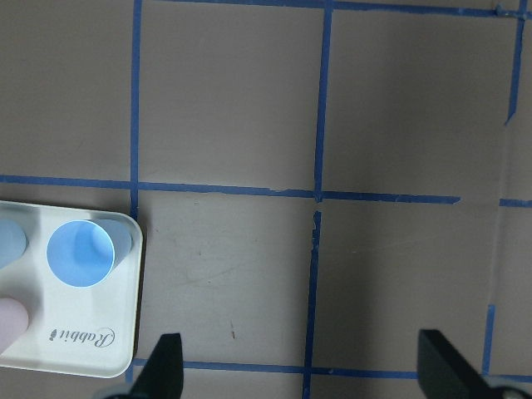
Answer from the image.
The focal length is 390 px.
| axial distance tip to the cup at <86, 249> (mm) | 323 |
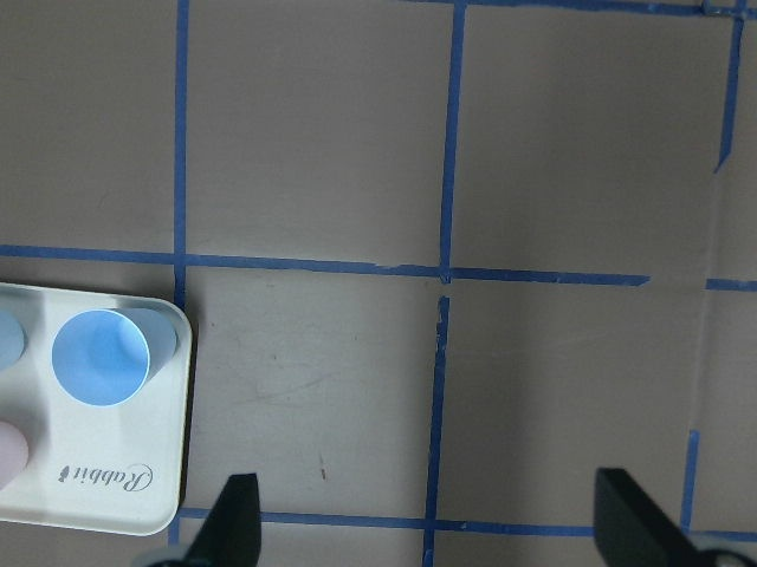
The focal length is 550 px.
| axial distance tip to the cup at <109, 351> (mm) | 316 |
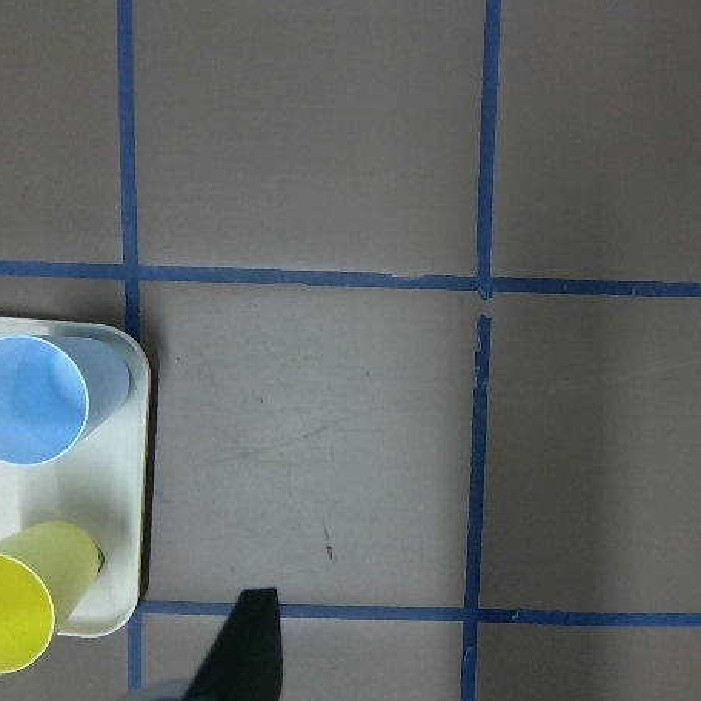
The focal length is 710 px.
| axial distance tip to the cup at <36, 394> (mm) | 306 |
